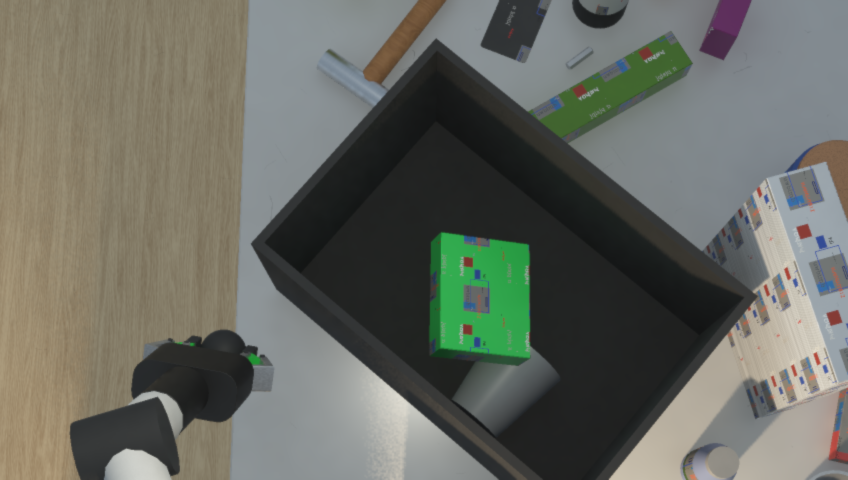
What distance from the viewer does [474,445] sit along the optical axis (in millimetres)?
1324

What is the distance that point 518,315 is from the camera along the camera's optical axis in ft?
4.49

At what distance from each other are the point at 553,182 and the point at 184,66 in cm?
95.8

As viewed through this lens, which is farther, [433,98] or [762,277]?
[433,98]

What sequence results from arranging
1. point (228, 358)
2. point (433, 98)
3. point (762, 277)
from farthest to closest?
1. point (433, 98)
2. point (762, 277)
3. point (228, 358)

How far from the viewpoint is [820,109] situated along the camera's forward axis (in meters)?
1.53

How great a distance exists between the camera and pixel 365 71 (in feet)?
4.98

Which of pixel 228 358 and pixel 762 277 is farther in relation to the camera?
pixel 762 277

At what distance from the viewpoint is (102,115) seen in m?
2.17

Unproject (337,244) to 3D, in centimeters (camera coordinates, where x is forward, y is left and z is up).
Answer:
(149.7, 9.2, -0.5)

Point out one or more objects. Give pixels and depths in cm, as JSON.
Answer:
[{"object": "box", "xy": [790, 288], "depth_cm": 121.9}]

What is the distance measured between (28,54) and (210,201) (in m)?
0.38

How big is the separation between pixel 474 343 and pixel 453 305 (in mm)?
42

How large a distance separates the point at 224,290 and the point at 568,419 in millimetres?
799

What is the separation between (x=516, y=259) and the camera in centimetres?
138.8

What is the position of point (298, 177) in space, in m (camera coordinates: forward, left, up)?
(1.517, 0.136, 0.068)

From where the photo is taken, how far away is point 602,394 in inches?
57.48

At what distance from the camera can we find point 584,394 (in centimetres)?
146.0
